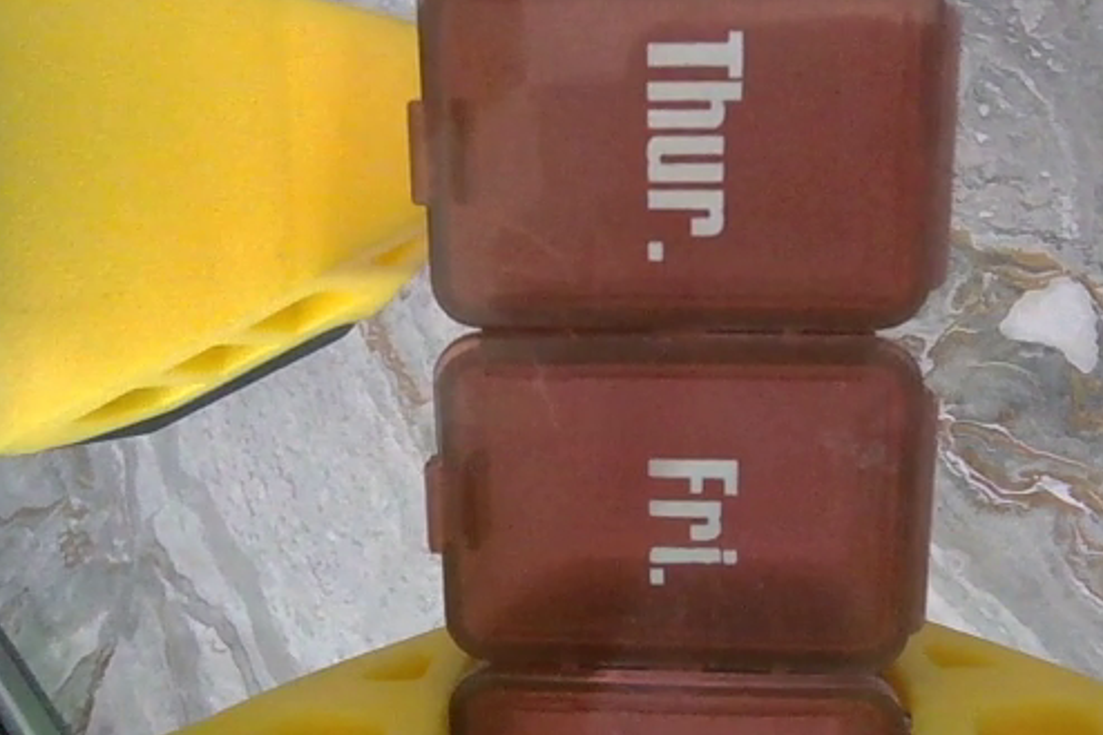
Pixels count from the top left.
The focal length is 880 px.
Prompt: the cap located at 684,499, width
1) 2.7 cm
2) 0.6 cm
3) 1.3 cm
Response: 1

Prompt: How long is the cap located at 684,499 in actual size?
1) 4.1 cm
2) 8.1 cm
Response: 1

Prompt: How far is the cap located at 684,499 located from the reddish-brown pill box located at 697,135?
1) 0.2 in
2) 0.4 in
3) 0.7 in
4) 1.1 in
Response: 4

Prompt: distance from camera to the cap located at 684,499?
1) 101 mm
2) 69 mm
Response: 2

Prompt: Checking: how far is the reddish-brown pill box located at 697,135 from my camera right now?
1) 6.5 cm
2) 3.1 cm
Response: 1

